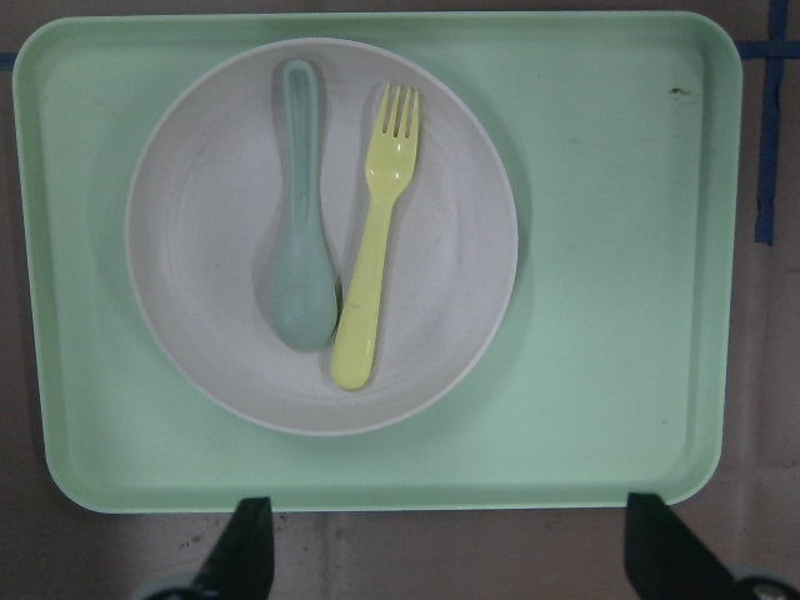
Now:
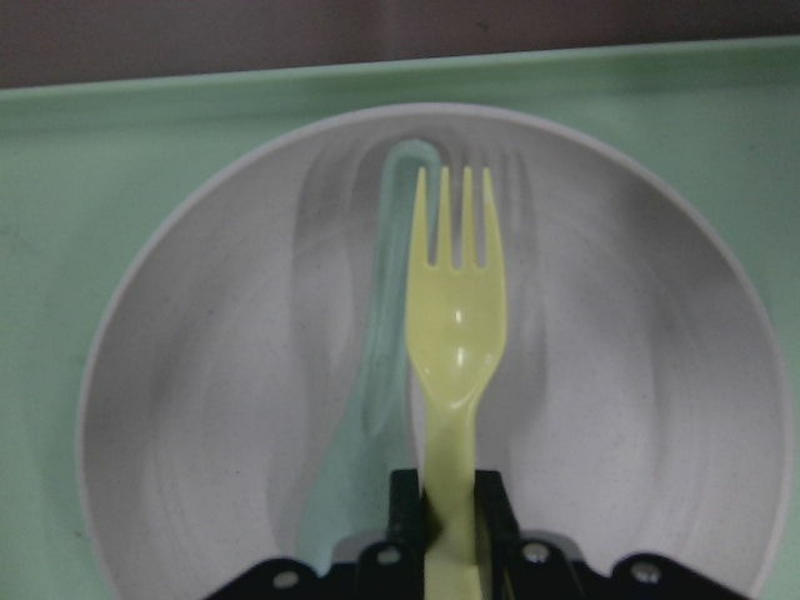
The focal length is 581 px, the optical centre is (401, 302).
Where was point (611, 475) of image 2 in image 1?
[434, 262]
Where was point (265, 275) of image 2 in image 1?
[230, 145]
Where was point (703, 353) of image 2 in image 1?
[478, 184]
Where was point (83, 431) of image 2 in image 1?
[129, 228]
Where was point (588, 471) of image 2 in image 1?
[421, 260]
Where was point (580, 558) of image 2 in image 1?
on the gripper
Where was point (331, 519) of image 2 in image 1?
[272, 288]
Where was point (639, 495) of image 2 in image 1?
[450, 273]
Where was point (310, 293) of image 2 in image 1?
[256, 156]
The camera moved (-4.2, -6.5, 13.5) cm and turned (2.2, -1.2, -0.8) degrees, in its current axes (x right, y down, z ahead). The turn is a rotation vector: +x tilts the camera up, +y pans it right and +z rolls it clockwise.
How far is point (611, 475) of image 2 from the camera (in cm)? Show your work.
Match in image 1: (434, 262)
Lens distortion: small
With the camera's turn undone = (434, 262) rotated by (-2.2, 1.2, 0.8) degrees = (447, 285)
Disparity in y = 285 − 475 = -190 px
Pixels from centre = 285 − 302 = -17 px
Depth = (focal length × move down − pixels from centre × move ahead) ÷ disparity = (581 × (-6.5) − (-17) × 13.5) ÷ (-190) = (-3776.5 − (-229.5)) ÷ (-190) = -3547 ÷ (-190) = 18.7 cm
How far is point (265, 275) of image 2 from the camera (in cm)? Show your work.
Match in image 1: (230, 145)
Lens distortion: small
With the camera's turn undone = (230, 145) rotated by (-2.2, 1.2, 0.8) degrees = (247, 167)
Disparity in y = 167 − 275 = -108 px
Pixels from centre = 167 − 302 = -135 px
Depth = (focal length × move down − pixels from centre × move ahead) ÷ disparity = (581 × (-6.5) − (-135) × 13.5) ÷ (-108) = (-3776.5 − (-1822.5)) ÷ (-108) = -1954 ÷ (-108) = 18.1 cm
